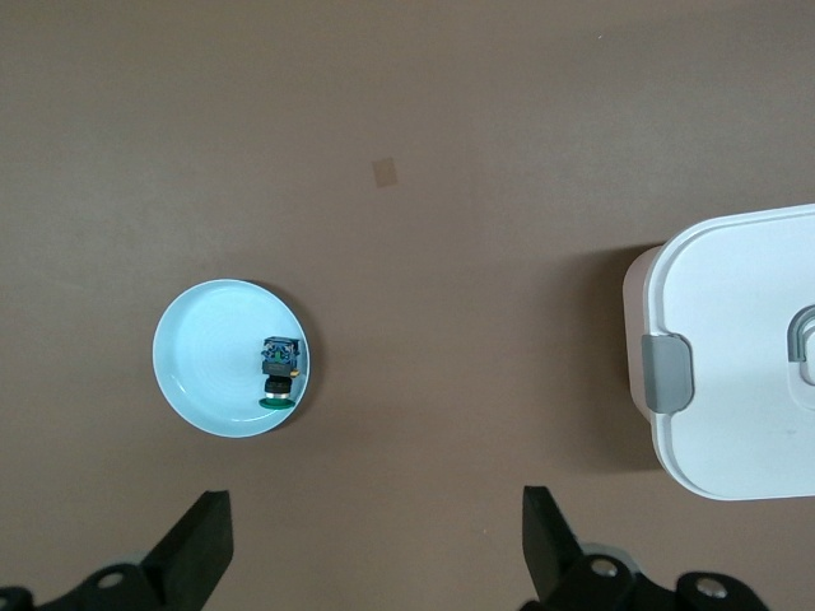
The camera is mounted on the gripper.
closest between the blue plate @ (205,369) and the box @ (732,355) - The box
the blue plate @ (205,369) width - 18.6 centimetres
